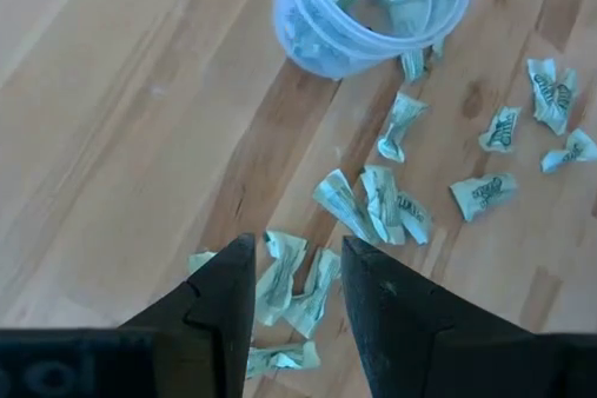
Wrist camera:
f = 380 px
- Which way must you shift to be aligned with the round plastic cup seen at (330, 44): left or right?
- Should be right.
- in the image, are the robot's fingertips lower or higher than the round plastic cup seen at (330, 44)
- In the image, the robot's fingertips appear lower than the round plastic cup seen at (330, 44).
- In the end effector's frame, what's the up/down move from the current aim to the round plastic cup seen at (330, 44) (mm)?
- 60 mm up in the tool frame.
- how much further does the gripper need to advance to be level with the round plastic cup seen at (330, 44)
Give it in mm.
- Estimated 143 mm.
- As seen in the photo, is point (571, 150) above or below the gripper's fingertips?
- Point (571, 150) appears above the gripper's fingertips in the photo.
